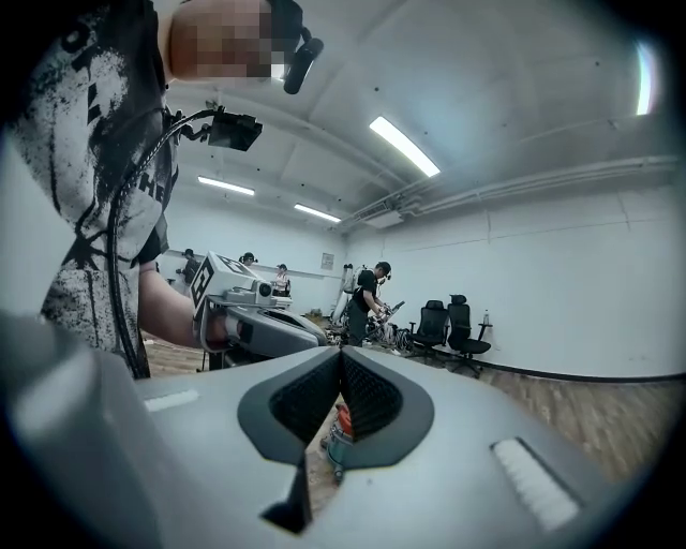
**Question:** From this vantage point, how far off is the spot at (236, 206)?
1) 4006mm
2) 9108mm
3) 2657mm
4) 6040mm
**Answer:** 1)

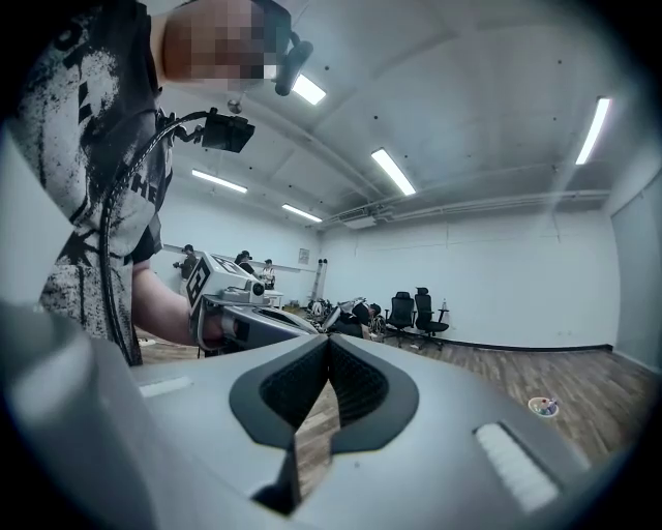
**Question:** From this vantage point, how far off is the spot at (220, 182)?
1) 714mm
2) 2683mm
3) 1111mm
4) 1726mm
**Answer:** 2)

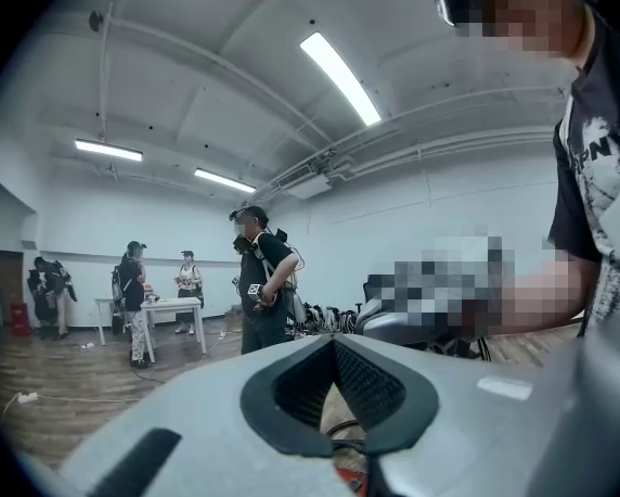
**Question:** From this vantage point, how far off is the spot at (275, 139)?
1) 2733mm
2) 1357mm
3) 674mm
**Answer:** 1)

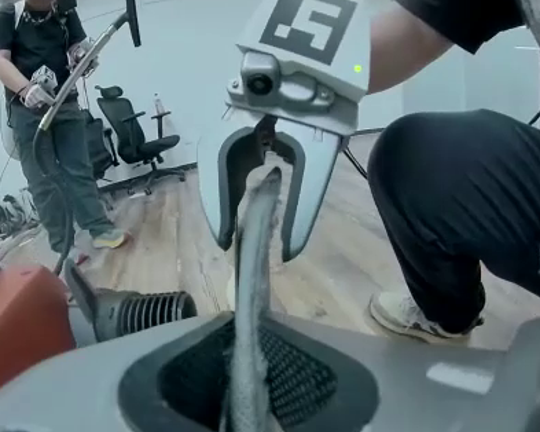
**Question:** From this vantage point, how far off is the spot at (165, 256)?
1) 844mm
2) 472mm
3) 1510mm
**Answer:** 1)

